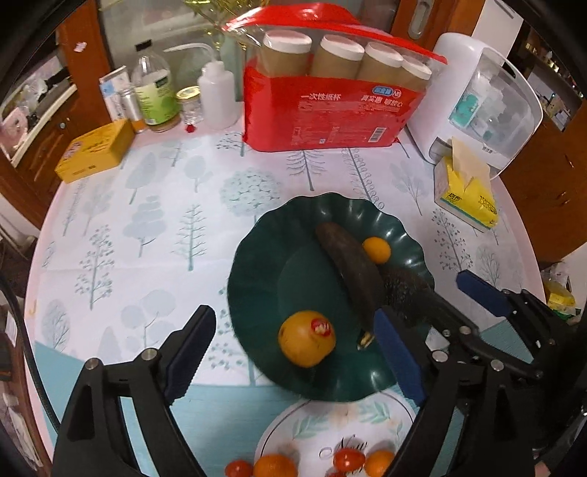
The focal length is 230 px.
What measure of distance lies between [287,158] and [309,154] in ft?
0.127

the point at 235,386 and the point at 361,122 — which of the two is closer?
the point at 235,386

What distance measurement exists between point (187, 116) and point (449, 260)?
0.525 meters

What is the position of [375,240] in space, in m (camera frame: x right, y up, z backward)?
(0.097, 0.010, -0.253)

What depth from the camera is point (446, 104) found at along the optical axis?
25.5 cm

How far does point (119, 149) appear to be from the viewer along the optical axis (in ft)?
0.989

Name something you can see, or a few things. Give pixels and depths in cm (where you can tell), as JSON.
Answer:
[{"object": "blackened banana", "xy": [349, 264], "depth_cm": 21.8}, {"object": "yellow box", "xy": [95, 150]}, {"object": "white floral plate", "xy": [330, 440], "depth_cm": 18.1}, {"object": "stickered orange", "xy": [306, 343], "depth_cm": 17.8}, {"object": "white dispenser", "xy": [484, 99]}, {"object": "dark green scalloped plate", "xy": [264, 264], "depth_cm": 24.8}]

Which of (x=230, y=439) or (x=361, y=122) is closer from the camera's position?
(x=230, y=439)

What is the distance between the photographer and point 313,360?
0.179 metres

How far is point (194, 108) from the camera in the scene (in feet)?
1.088

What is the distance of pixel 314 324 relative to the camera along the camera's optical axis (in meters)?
0.188

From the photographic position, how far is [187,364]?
0.253 feet

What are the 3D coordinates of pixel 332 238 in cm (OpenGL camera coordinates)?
(4.3, 1.1, -24.0)

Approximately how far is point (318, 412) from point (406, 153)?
458mm

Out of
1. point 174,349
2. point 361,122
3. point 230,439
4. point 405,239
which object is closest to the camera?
point 174,349

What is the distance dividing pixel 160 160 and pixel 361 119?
0.335 metres

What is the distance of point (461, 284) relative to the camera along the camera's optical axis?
150 millimetres

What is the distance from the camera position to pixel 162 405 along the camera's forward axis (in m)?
0.049
